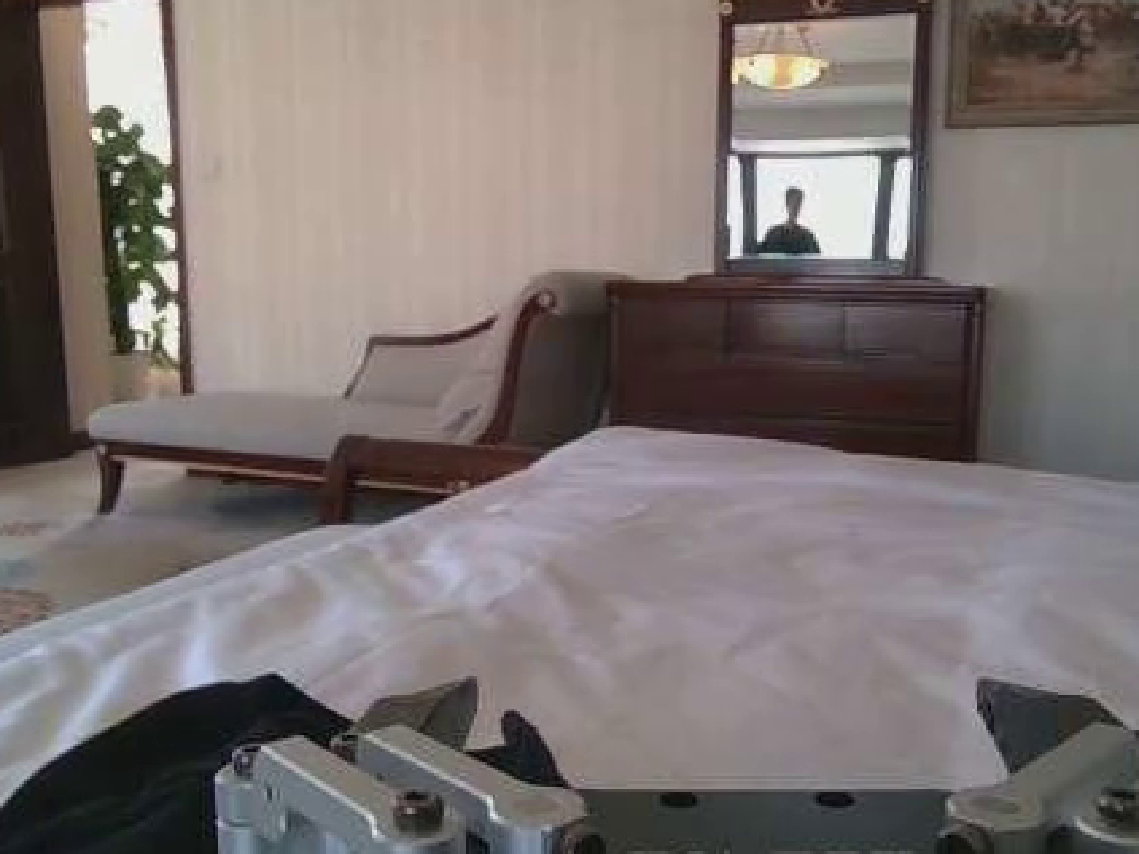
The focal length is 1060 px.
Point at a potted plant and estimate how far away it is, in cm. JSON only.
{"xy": [133, 173], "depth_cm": 460.7}
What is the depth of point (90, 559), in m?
3.25
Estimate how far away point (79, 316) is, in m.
4.85
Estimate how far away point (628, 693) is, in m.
0.71
